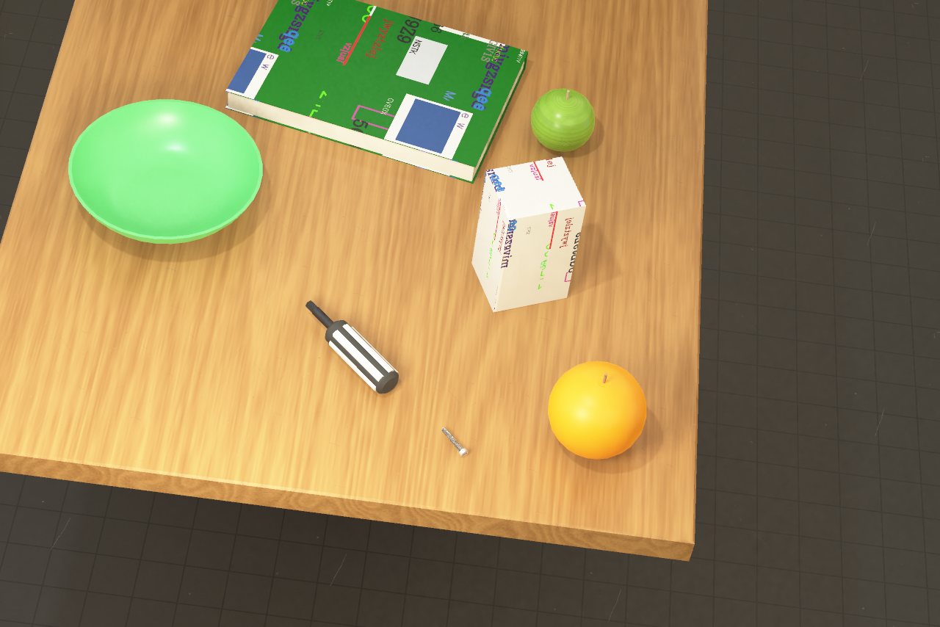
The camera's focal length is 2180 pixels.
1. So how far away from us is the bolt seen at (454, 441) in this picture? Answer in m. Return JSON.
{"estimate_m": 1.83}
2. Can you tell how far the surface at (226, 195) is from the camera? Answer in m. Return JSON.
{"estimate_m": 1.98}
3. Quick one: the surface at (917, 75) or the screwdriver seen at (358, 352), which is farther out from the camera? Return JSON.
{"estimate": "surface at (917, 75)"}
4. Please compute the straight-line distance between the screwdriver seen at (358, 352) and the book seen at (380, 83). Answer in m. Return JSON.
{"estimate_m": 0.33}
5. How far away from the viewer does the book seen at (380, 83) sit? Answer in m. Return JSON.
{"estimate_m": 2.07}
